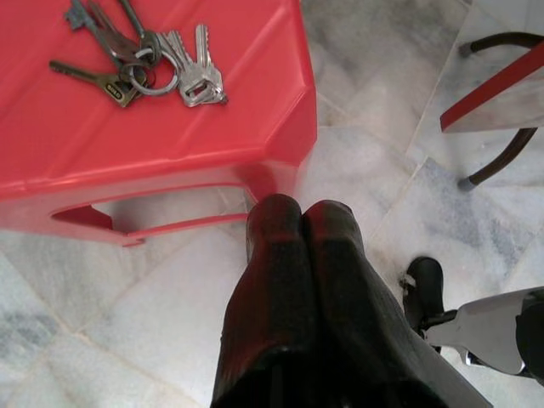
(1) Let me check the distance from the spot at (273, 102) to the spot at (167, 117). (in cm) No need to be exact.
Solution: around 6 centimetres
(2) Tell which is farther away: the spot at (439, 220) or the spot at (273, 102).
Solution: the spot at (439, 220)
(3) Report the point-to-point distance between the spot at (181, 393) and the spot at (240, 200). (in cm) No need to be exact.
Solution: around 36 centimetres
(4) Which has the larger depth value, the spot at (167, 117) or the spot at (181, 393)?
Solution: the spot at (181, 393)
(5) From where this photo was taken, how far away is the spot at (128, 141) (cm)? No need to be exact.
Solution: around 20 centimetres
